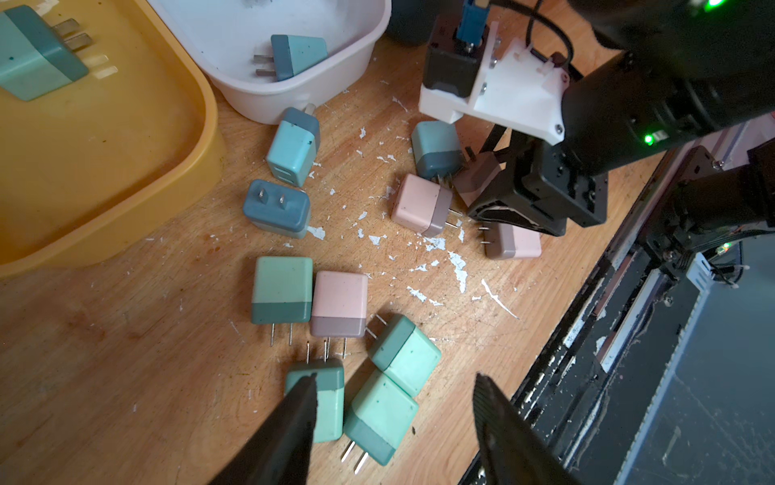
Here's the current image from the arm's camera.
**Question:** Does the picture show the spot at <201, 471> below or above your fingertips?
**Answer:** below

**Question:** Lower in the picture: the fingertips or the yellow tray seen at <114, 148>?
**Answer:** the fingertips

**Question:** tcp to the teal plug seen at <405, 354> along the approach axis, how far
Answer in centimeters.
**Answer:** roughly 9 cm

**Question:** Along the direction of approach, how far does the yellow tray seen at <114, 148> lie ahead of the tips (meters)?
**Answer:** roughly 0.15 m

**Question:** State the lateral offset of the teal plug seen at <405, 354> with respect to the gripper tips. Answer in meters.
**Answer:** right 0.01 m

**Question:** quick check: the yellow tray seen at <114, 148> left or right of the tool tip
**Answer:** left

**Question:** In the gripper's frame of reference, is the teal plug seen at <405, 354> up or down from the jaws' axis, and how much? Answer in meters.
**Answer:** down 0.08 m

